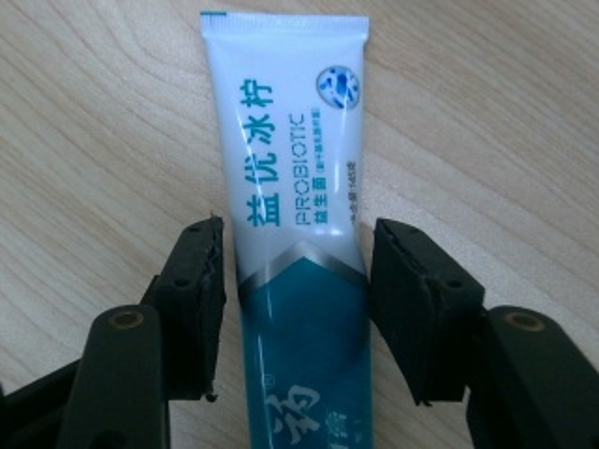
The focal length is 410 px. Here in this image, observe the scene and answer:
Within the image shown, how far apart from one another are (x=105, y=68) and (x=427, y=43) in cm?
9.5

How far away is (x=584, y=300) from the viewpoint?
0.121 m

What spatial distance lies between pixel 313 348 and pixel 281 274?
0.016 meters

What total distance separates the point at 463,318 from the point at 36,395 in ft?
0.228

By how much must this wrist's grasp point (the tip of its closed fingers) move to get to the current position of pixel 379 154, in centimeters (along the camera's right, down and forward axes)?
(2.4, -2.7, 0.7)

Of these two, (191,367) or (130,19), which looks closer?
(191,367)

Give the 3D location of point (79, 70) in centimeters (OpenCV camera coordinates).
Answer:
(-6.7, -4.7, 11.7)

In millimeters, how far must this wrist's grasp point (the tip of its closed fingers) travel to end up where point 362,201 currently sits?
24

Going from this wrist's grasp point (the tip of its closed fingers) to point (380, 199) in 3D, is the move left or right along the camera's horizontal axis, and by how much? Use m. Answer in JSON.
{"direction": "right", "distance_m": 0.025}

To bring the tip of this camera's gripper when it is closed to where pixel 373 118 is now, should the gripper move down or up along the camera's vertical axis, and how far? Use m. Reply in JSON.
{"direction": "up", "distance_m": 0.037}

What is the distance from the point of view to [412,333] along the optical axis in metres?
0.078

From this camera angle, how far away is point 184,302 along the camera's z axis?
0.068 m

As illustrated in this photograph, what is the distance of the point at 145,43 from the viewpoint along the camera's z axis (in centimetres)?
11.8

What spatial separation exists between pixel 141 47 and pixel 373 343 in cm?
11.1

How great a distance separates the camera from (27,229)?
11.7cm

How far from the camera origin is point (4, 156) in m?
0.117

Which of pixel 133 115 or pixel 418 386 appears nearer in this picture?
pixel 418 386

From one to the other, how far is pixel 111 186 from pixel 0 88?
4.7cm

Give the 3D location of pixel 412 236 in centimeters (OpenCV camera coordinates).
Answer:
(2.4, 0.3, 8.8)

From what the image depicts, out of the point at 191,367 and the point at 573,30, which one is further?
the point at 573,30

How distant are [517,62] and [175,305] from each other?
115mm

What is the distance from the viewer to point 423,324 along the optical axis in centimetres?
7.4

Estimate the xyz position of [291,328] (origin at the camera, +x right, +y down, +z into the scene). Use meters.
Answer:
(-0.002, 0.021, 0.081)

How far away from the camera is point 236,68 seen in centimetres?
10.4

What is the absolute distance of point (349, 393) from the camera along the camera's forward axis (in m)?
0.083
